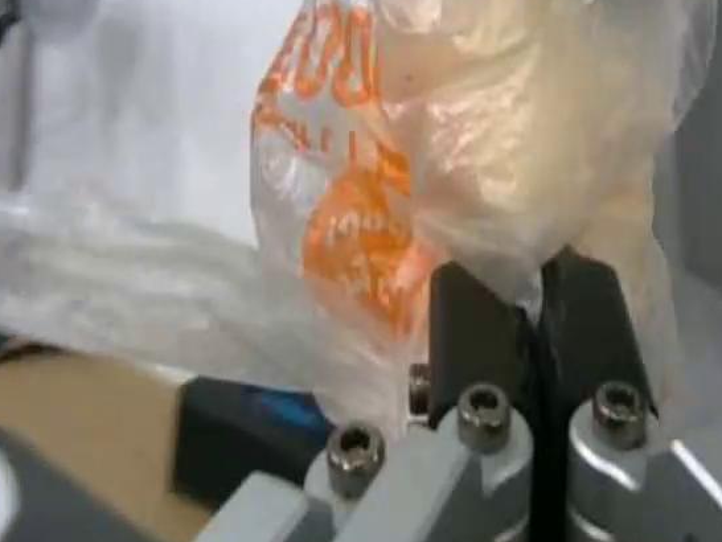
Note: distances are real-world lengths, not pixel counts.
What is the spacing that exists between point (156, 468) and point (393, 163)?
0.71 meters

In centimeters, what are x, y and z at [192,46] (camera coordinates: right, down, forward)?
(-22.3, -22.9, 90.1)

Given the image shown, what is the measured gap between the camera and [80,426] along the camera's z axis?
2.743 feet

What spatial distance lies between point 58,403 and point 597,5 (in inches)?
34.34

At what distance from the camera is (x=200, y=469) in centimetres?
73.5

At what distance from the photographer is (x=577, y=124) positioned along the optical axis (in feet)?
0.42

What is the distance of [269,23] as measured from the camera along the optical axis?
83.1 centimetres

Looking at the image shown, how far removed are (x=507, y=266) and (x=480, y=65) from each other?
0.03 m

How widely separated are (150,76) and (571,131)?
2.951ft

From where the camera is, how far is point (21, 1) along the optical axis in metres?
0.76

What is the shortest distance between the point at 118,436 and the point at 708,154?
1434 millimetres

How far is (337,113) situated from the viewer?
0.518 feet

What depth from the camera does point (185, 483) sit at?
0.75 metres

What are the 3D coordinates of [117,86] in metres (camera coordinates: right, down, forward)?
(-0.345, -0.201, 0.974)

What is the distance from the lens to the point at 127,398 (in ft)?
2.99

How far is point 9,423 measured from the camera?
814 millimetres

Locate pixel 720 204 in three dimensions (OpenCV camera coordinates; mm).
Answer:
(932, -130, 1540)
